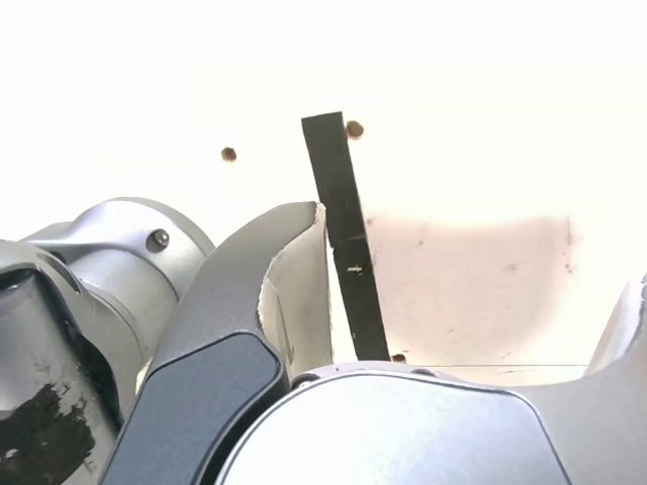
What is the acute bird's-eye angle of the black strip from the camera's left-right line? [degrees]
77
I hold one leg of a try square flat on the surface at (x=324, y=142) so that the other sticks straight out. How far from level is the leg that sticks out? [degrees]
90
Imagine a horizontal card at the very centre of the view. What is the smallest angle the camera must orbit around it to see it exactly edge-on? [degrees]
61
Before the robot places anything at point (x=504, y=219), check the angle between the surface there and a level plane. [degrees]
0
